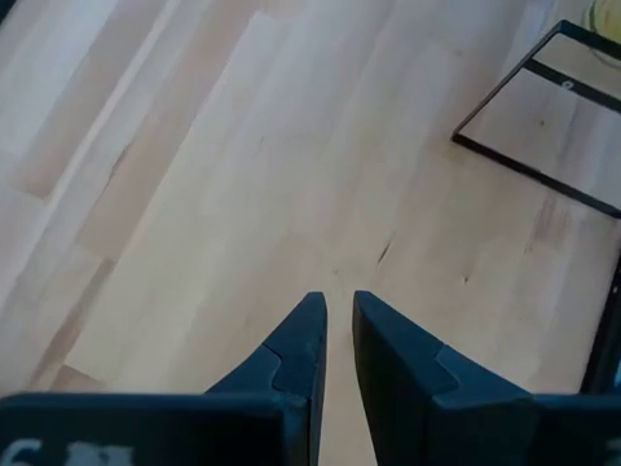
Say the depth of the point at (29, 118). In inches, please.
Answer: approximately 16.8 in
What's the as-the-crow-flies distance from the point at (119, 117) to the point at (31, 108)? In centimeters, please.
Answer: approximately 9.3 cm
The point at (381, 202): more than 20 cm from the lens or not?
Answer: yes
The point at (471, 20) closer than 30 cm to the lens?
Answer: no
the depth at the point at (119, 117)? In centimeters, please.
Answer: approximately 43.7 cm
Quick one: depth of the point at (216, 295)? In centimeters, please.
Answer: approximately 41.1 cm
